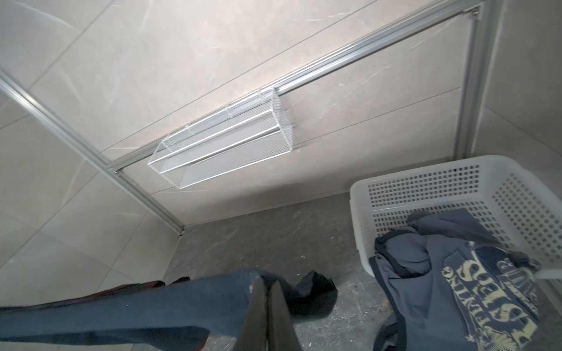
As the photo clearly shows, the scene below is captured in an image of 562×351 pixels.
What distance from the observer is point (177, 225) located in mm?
1017

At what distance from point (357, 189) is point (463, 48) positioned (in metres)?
0.375

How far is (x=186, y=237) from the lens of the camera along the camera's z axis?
0.940 meters

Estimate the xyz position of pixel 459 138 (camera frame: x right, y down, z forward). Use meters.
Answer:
(0.518, -0.093, 0.541)

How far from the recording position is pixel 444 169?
51.3 cm

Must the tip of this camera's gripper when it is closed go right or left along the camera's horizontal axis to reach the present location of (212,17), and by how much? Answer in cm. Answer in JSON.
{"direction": "left", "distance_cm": 13.1}

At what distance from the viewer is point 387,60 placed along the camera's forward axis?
1.510 ft

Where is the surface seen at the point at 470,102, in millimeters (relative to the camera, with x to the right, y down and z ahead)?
(482, -164, 476)

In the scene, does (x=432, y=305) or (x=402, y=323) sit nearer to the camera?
(x=432, y=305)

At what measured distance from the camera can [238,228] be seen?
83.1 centimetres

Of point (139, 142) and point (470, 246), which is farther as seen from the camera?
point (139, 142)

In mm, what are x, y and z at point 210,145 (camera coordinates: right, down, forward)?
(-183, -82, 590)

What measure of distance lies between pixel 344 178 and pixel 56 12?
90.0 cm

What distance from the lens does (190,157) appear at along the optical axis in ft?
2.007

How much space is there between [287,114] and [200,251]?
0.638 meters

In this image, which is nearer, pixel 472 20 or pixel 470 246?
pixel 470 246

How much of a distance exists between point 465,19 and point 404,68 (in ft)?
0.385

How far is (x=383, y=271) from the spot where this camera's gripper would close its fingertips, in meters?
0.405

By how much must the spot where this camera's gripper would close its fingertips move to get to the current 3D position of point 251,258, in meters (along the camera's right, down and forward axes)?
(-0.068, 0.229, 0.606)

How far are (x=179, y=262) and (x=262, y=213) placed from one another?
41.2cm

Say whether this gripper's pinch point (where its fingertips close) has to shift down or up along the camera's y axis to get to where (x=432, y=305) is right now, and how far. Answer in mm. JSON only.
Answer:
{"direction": "down", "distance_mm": 159}

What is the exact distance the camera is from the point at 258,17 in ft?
1.429

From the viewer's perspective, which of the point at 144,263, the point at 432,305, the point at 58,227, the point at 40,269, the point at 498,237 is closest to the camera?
the point at 432,305

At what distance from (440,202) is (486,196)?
0.094 m

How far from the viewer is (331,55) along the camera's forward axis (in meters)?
0.463

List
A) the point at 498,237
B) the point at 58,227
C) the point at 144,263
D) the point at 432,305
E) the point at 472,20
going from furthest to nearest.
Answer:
the point at 144,263 → the point at 58,227 → the point at 498,237 → the point at 472,20 → the point at 432,305

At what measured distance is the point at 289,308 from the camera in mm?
100
